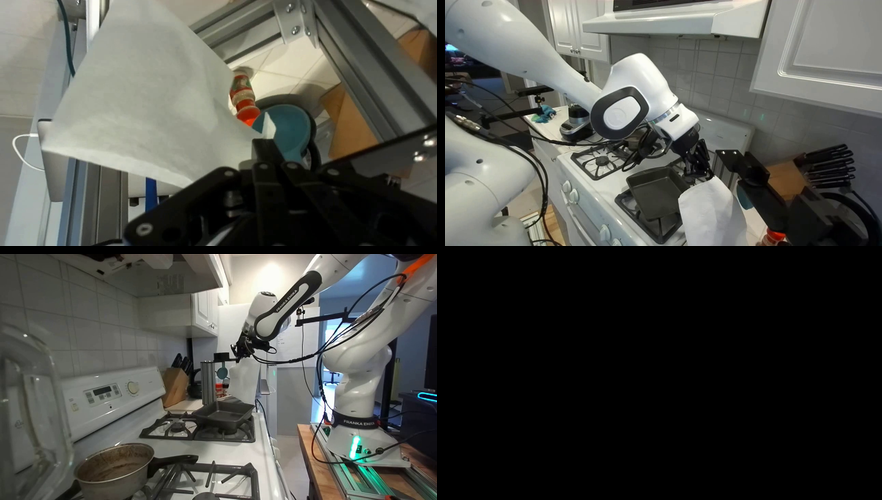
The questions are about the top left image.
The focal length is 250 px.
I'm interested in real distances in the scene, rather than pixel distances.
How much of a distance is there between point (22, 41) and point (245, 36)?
1.592m

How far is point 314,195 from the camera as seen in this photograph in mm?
96

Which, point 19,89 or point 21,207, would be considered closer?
point 21,207

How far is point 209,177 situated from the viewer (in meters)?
0.117

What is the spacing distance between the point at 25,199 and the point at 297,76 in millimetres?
1073

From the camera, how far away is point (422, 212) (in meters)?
0.093

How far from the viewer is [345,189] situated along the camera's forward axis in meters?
0.111

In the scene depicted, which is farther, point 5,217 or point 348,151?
point 5,217

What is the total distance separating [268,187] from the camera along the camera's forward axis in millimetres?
102

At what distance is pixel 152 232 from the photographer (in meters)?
0.084

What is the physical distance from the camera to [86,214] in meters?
0.322

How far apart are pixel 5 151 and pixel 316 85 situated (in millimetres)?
2129

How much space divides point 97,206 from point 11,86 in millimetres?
1836

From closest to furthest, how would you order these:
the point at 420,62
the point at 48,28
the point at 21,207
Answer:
the point at 420,62 → the point at 21,207 → the point at 48,28

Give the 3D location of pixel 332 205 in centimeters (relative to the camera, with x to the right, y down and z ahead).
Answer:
(4.1, 2.9, 9.1)

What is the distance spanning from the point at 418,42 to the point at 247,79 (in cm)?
31.6

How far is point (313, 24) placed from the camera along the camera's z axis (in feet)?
1.046

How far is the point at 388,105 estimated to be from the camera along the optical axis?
229 millimetres

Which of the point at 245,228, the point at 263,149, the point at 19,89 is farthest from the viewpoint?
the point at 19,89

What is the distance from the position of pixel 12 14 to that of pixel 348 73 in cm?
163.7

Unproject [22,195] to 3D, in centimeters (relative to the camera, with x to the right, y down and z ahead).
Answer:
(-75.7, 27.1, 96.1)

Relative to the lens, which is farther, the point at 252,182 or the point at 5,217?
the point at 5,217

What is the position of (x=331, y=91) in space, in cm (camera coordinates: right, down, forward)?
(25.9, -7.8, 58.6)
